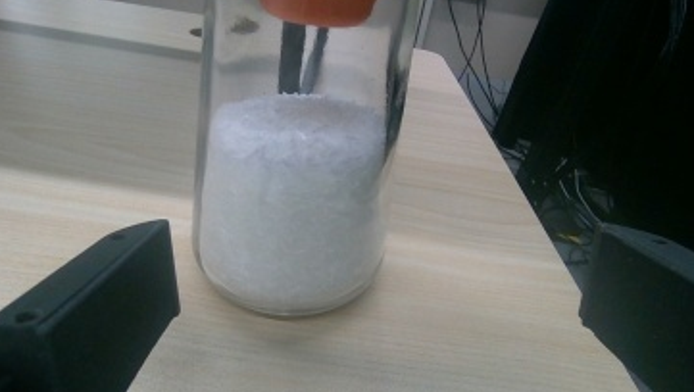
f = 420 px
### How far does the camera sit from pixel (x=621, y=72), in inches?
46.1 in, roughly.

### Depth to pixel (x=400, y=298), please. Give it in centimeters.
It's roughly 14.8 cm from the lens.

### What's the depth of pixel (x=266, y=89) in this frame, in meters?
It's roughly 0.100 m from the lens.

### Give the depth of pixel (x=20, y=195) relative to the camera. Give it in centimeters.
Pixel (x=20, y=195) sits about 16.4 cm away.

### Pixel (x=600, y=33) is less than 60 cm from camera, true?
Nope

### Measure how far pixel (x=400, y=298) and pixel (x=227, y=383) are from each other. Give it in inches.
Roughly 2.6 in.

